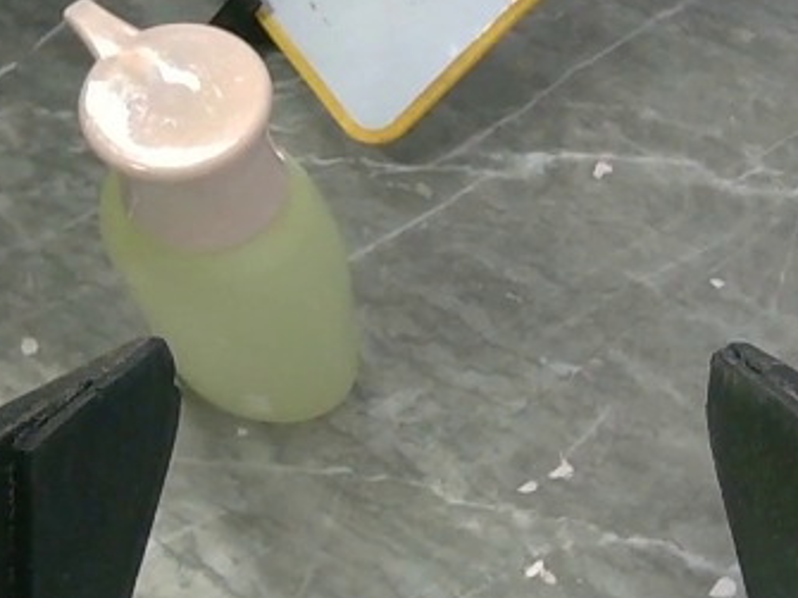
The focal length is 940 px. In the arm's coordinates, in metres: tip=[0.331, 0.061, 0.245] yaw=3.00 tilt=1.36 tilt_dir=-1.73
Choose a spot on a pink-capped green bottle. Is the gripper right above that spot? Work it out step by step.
Pink-capped green bottle: pixel (234, 289)
Spot straight below the gripper: (422, 572)
Offset right in the image ≈ -0.060 m
Offset up in the image ≈ 0.061 m
Image right, in the arm's axes = (cos(yaw), sin(yaw)) = (cos(3.00), sin(3.00)) = (-0.990, 0.141)
Image up, in the arm's axes = (-sin(yaw), cos(yaw)) = (-0.141, -0.990)
Move = offset right × image right + offset up × image up = -0.060 × (-0.990, 0.141) + 0.061 × (-0.141, -0.990) = (0.051, -0.069) m
Goal = tip + move = (0.331, 0.061) + (0.051, -0.069) = (0.382, -0.008) m
Distance to move = √(0.051² + (-0.069)²) = 0.086 m
Lined up (within 0.02 m)? 0.086 ≥ 0.02, so no
